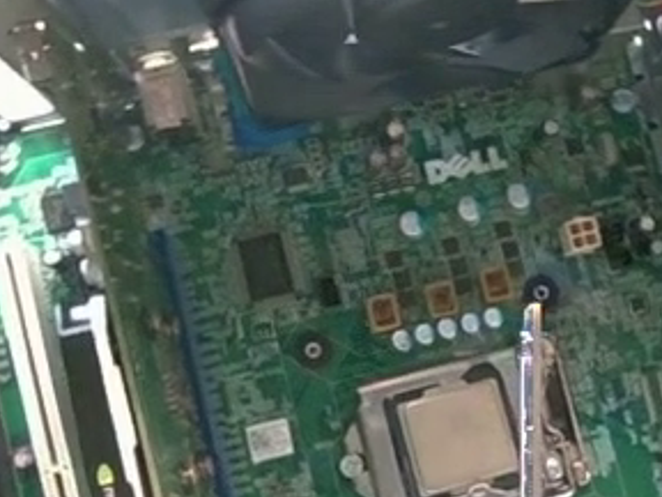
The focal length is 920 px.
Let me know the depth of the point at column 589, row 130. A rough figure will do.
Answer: roughly 30 cm
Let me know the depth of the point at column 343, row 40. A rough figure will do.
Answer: roughly 22 cm
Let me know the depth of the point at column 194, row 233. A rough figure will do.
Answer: roughly 30 cm
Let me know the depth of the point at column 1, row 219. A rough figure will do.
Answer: roughly 30 cm
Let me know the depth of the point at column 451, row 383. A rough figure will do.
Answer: roughly 28 cm
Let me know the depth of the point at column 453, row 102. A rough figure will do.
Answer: roughly 30 cm
